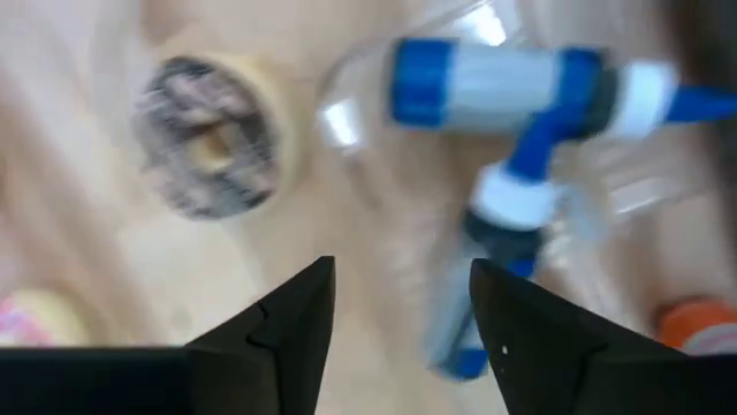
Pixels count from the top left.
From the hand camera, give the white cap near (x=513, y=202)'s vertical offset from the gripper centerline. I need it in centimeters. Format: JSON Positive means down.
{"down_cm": -1.1}

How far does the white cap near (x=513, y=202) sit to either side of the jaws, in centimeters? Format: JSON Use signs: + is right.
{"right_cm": 4.1}

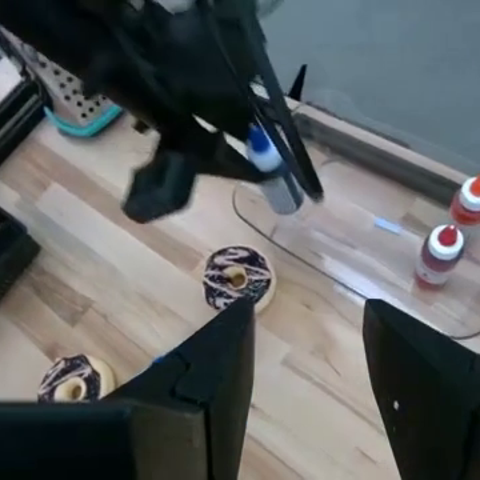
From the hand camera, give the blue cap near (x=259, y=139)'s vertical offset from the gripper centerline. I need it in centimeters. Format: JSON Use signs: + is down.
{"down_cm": -1.2}

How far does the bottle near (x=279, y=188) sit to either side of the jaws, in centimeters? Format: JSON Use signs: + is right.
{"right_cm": -0.3}

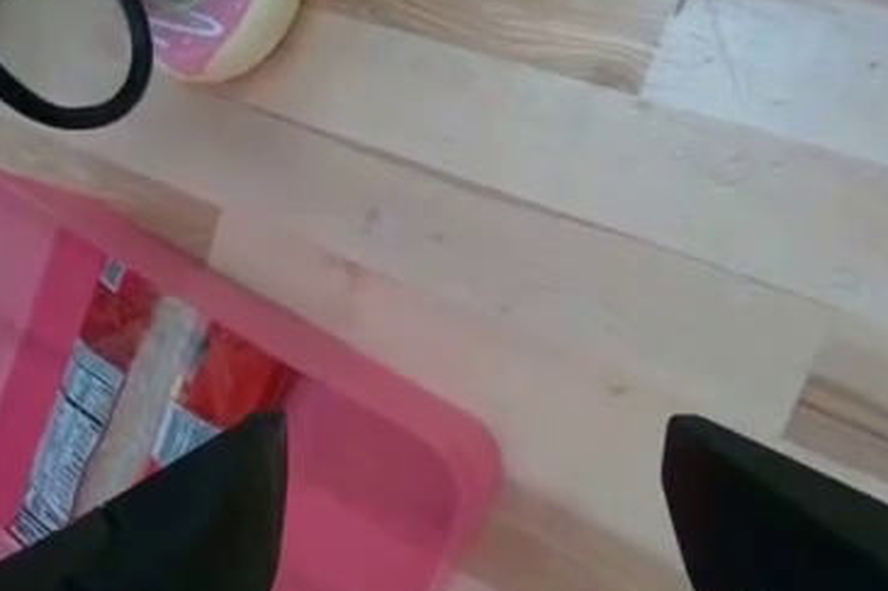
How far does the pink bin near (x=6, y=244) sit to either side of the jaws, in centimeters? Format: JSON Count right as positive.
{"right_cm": -19.0}

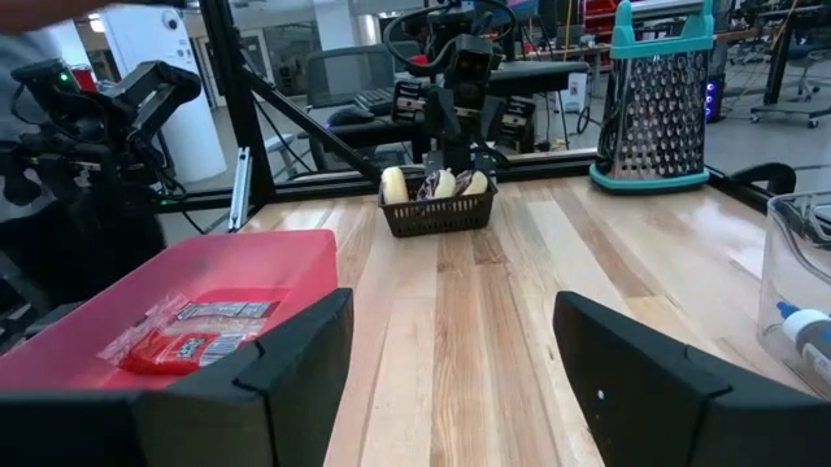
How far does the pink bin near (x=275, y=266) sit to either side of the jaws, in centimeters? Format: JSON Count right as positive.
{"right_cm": -16.9}

